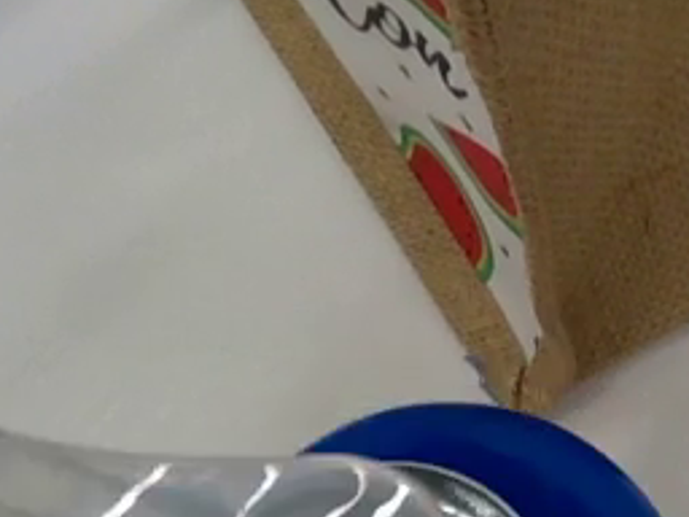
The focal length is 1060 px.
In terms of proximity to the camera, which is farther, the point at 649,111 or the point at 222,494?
the point at 649,111

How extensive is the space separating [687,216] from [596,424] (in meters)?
0.06

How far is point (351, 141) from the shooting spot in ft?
0.96

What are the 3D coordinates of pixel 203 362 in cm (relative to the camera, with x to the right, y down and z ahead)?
(-3.5, 2.7, 27.7)

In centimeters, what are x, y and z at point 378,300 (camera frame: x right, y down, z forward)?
(0.9, 1.1, 27.7)

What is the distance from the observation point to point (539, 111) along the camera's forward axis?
0.17 m

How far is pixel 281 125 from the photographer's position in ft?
1.01

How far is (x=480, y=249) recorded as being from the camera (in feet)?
0.84

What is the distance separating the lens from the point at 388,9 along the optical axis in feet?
0.61

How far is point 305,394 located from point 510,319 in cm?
5.5

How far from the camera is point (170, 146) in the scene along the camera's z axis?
31.0 centimetres

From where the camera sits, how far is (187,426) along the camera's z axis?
27.0 cm

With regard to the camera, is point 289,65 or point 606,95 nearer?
point 606,95

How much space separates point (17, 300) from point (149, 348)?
0.04 meters

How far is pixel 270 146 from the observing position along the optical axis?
30.4cm

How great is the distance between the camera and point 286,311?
280mm

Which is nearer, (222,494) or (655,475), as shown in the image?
(222,494)

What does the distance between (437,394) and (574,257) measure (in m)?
0.07

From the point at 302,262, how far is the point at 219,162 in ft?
0.13

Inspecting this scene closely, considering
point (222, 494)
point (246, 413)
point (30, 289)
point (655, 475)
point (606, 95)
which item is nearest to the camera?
point (222, 494)

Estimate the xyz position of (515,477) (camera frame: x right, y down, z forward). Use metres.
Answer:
(0.020, 0.025, 0.118)

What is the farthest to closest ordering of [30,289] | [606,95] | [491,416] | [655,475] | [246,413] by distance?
[30,289] → [246,413] → [655,475] → [606,95] → [491,416]

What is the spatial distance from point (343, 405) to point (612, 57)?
0.13 meters
